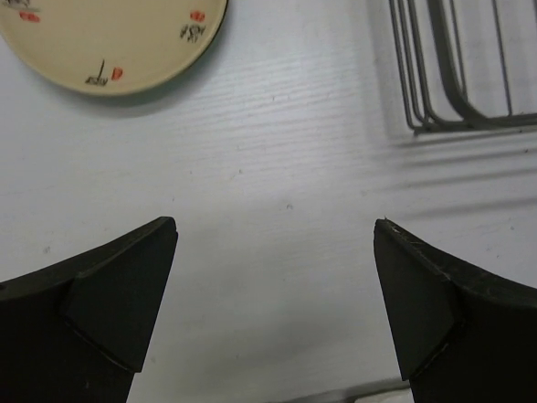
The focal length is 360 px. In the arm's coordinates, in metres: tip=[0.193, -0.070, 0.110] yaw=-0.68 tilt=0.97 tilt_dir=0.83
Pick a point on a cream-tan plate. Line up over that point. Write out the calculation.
Cream-tan plate: pixel (102, 28)
Spot straight below the gripper: (265, 223)
Error right in the picture: about -0.115 m
Error up in the picture: about 0.134 m
Picture right, in the arm's axes = (cos(yaw), sin(yaw)) = (cos(-0.68), sin(-0.68)) = (0.778, -0.629)
Picture up, in the arm's axes = (-sin(yaw), cos(yaw)) = (0.629, 0.778)
Move = error right * picture right + error up * picture up = -0.115 * (0.778, -0.629) + 0.134 * (0.629, 0.778) = (-0.005, 0.177) m
New position = tip + move = (0.193, -0.070) + (-0.005, 0.177) = (0.188, 0.107) m
Length of the move = sqrt((-0.005)^2 + 0.177^2) = 0.177 m
Lined up before the move (within 0.02 m)? 0.177 >= 0.02, so no
